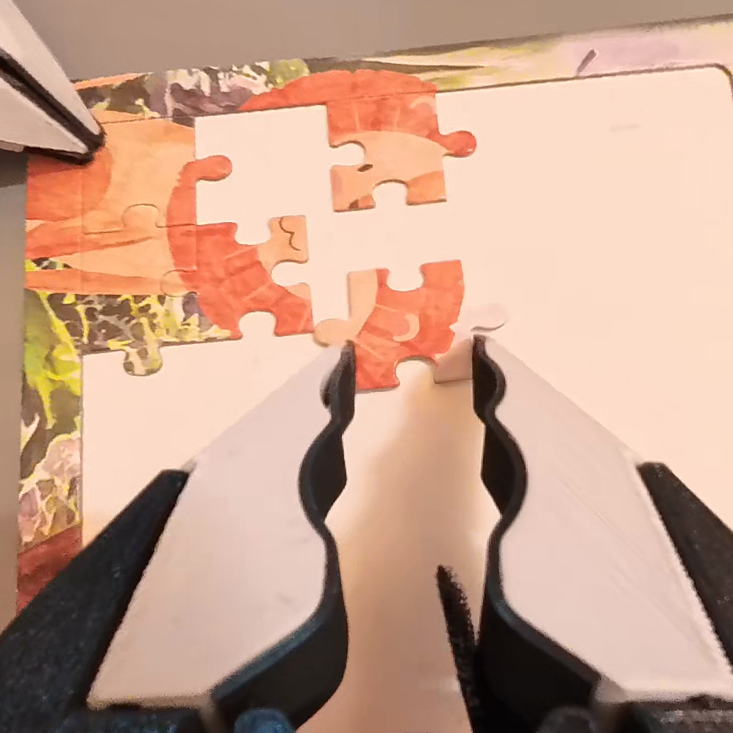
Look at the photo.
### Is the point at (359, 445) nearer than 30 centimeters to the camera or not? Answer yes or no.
yes

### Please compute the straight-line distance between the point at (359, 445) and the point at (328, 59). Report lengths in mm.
Straight line: 115 millimeters.

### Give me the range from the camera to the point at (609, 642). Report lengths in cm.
Its depth is about 6 centimeters.

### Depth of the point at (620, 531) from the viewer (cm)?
8 centimeters or so.

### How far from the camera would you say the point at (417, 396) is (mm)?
The point at (417, 396) sits about 155 millimeters away.

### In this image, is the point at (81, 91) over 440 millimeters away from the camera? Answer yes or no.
no

